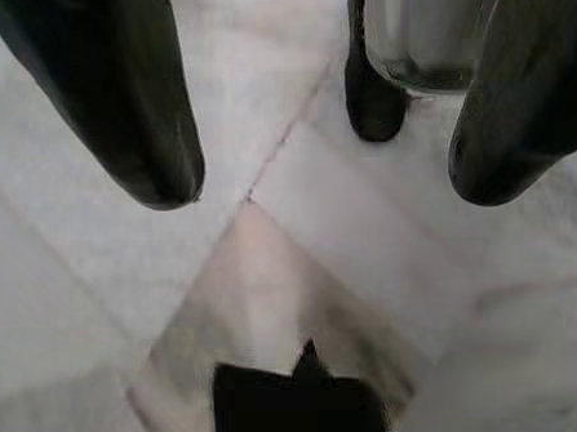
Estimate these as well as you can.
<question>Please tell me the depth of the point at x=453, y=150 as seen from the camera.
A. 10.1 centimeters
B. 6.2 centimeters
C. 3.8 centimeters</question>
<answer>A. 10.1 centimeters</answer>
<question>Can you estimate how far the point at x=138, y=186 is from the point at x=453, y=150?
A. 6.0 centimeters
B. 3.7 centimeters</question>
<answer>A. 6.0 centimeters</answer>
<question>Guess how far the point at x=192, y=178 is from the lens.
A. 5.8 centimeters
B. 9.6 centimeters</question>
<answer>B. 9.6 centimeters</answer>
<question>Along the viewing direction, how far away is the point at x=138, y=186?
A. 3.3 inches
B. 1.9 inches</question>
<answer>A. 3.3 inches</answer>
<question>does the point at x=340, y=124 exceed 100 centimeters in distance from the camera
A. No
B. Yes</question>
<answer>A. No</answer>
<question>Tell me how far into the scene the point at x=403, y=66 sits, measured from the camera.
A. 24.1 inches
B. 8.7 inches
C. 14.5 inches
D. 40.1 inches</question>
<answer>B. 8.7 inches</answer>
